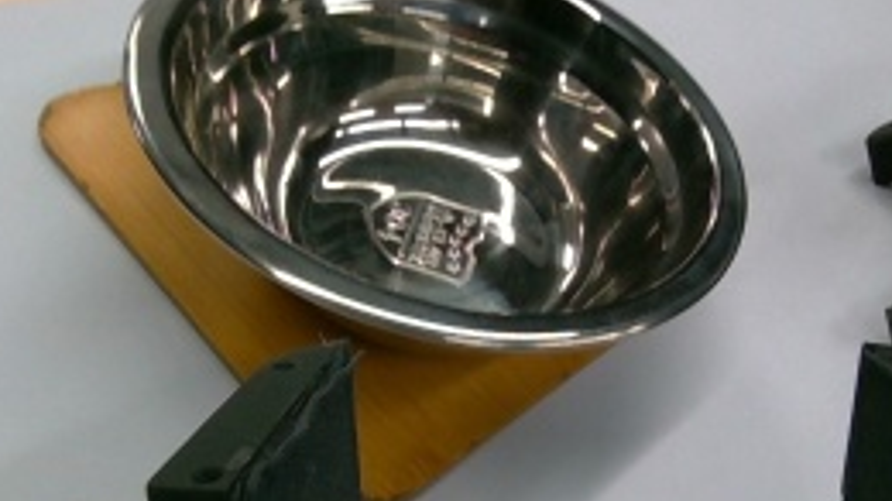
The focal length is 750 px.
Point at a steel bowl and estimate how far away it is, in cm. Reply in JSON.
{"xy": [423, 132], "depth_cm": 21.5}
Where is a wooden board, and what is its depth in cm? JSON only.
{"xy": [440, 399], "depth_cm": 17.4}
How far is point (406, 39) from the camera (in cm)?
20.9
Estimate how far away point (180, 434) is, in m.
0.154
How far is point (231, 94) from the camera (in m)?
0.176
